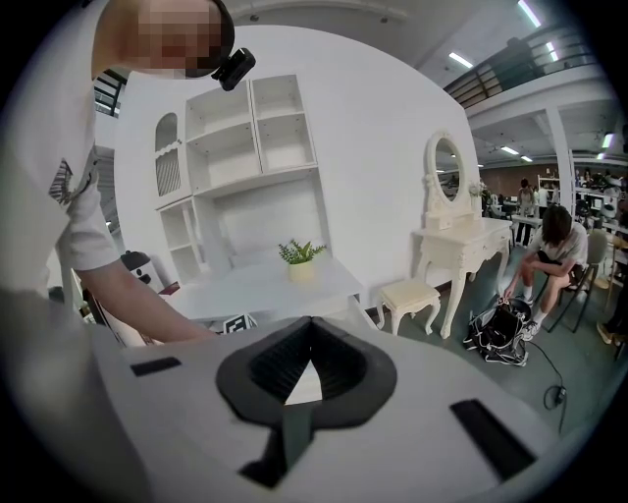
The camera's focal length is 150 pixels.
The estimated depth of point x=387, y=280 from the camera is 121 centimetres.
In camera coordinates, point x=381, y=120 has a depth of 87 centimetres.
The scene depth at point x=398, y=155 is 95 centimetres.
Along the camera's viewing axis, point x=403, y=199 is 104 centimetres out.
